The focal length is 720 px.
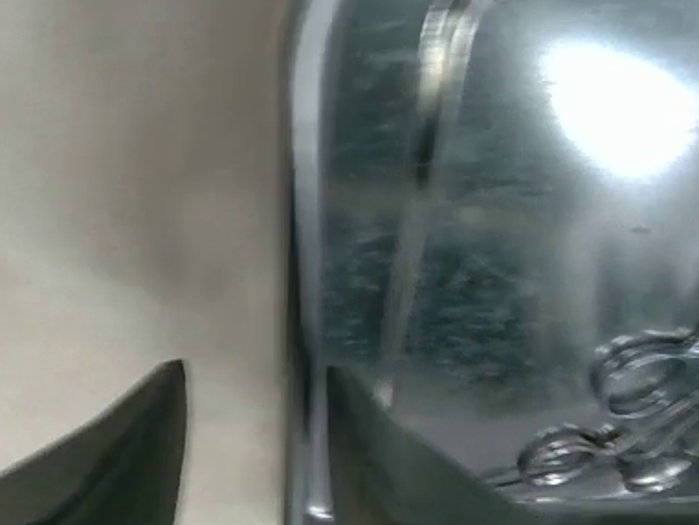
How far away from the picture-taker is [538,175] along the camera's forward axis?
14.9cm

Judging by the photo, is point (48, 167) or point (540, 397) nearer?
point (48, 167)

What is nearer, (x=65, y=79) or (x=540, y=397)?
(x=65, y=79)

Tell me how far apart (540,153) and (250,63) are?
0.059 metres

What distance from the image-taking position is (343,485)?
11.2cm

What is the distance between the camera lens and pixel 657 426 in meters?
0.213

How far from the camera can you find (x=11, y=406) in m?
0.187

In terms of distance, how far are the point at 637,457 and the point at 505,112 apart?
0.135m

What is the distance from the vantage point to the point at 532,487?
0.230 m

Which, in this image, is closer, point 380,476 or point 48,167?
point 380,476

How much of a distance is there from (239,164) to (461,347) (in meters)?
0.075

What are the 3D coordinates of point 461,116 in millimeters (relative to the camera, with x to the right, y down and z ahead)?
(20, -27, 137)

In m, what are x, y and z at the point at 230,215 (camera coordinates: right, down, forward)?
(-0.026, -0.010, 0.152)

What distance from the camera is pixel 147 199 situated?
5.77 inches

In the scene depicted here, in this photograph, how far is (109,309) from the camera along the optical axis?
0.547 ft

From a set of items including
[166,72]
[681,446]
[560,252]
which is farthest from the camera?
[681,446]

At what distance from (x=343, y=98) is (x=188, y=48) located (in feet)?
0.095

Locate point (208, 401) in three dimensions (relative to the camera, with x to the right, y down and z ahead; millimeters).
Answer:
(-39, 38, 195)

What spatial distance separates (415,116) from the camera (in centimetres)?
13.6

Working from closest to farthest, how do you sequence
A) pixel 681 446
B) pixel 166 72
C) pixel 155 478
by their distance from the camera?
1. pixel 155 478
2. pixel 166 72
3. pixel 681 446

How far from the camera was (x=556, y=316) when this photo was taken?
177 mm

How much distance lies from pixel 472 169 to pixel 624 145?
30 mm

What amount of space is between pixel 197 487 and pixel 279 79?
0.485 ft
